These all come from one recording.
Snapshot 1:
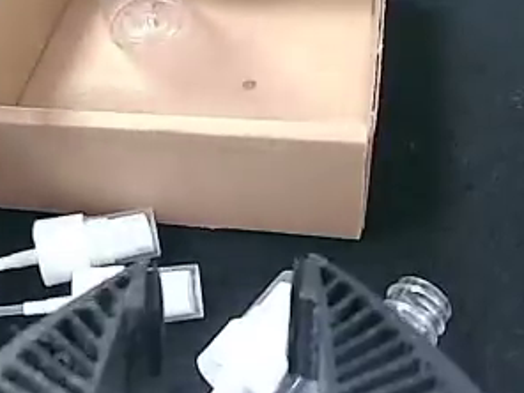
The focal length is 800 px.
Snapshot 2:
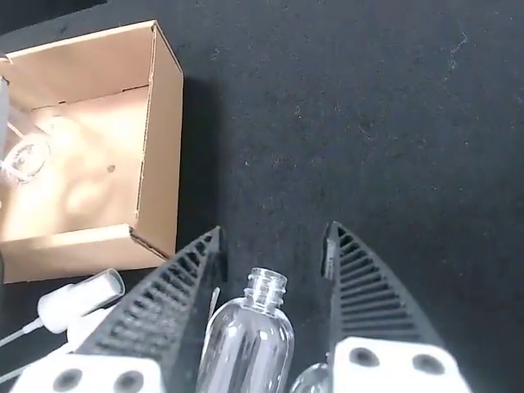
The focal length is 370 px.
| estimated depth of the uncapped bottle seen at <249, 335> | 164 mm. |
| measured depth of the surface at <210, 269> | 116 mm. |
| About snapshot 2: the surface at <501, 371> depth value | 164 mm. |
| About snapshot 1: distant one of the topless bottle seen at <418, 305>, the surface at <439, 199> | The surface at <439, 199>. |
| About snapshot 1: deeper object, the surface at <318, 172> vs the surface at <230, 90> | The surface at <230, 90>. |
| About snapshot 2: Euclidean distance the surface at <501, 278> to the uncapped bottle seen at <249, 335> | 125 mm. |
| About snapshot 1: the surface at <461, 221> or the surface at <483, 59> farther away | The surface at <483, 59>. |
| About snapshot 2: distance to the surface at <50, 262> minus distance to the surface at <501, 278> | 27 mm. |
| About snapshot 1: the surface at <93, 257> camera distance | 274 mm. |
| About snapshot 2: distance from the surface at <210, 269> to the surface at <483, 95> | 205 mm. |
